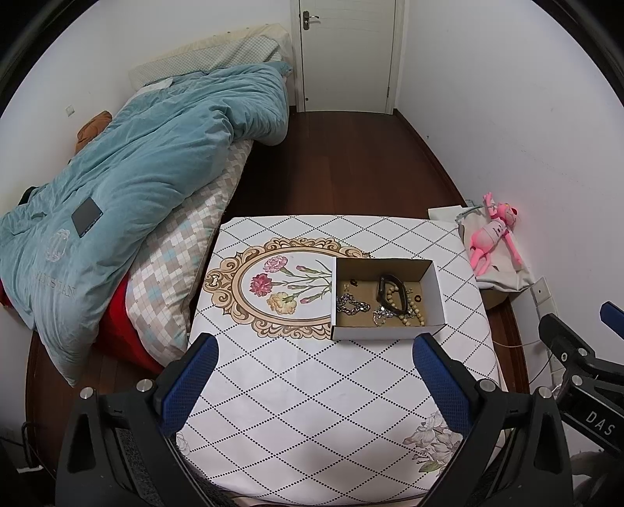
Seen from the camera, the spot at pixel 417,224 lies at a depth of 20.0 inches.
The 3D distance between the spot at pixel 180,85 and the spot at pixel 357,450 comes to 81.1 inches.
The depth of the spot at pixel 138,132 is 27.4 inches.
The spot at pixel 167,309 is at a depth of 15.5 inches.
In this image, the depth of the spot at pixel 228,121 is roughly 22.8 inches.
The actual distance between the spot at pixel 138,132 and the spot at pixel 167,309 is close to 33.7 inches.
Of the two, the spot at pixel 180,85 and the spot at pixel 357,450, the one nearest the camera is the spot at pixel 357,450.
